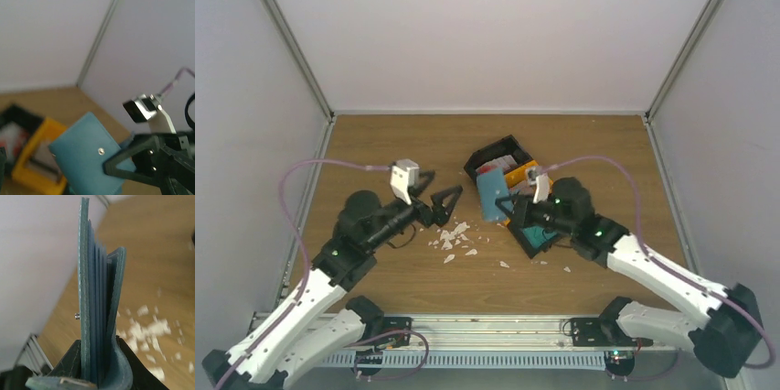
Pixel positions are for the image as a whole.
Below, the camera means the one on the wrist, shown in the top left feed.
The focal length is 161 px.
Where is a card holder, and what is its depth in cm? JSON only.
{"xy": [87, 159], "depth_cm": 20.9}
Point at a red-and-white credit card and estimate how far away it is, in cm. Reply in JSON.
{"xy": [5, 141], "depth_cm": 44.6}
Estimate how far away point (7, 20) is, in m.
0.524
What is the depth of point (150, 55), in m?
0.710
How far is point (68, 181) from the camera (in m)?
0.211
